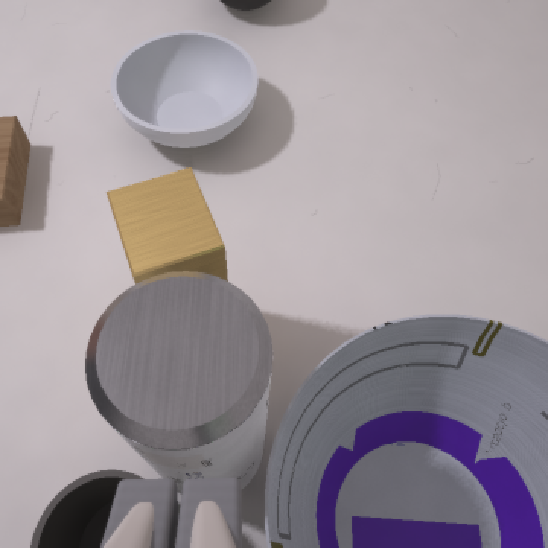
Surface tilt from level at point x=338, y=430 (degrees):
62
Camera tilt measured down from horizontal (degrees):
61
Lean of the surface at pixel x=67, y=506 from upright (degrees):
2
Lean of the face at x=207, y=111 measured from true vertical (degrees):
90
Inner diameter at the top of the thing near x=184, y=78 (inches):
3.5
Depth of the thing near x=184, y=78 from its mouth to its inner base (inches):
1.2
